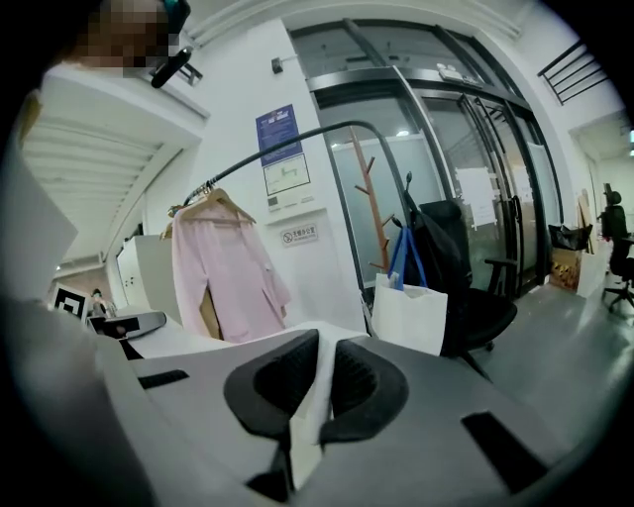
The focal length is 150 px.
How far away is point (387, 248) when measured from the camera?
745mm

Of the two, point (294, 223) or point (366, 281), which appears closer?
point (294, 223)

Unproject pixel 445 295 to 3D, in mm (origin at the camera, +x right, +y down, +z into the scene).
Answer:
(327, 107, 325)

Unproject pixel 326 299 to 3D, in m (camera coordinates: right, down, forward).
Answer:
(0.031, 0.297, 0.985)

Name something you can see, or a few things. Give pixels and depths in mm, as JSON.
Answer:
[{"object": "rail", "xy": [298, 140], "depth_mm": 489}]

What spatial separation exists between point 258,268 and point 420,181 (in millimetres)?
1423

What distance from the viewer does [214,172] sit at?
3.244ft

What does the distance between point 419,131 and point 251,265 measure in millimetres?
1781

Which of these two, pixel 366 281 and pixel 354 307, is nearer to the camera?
pixel 354 307

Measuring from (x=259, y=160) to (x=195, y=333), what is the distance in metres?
1.059

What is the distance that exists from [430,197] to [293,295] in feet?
4.548

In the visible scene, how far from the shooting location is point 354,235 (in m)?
1.223

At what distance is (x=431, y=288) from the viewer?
0.393 m

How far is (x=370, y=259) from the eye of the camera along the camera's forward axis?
4.078ft

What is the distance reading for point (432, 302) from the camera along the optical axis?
0.340 meters

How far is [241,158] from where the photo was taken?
92.8 cm

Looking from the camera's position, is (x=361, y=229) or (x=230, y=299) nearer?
(x=230, y=299)

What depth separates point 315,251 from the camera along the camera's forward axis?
962 millimetres
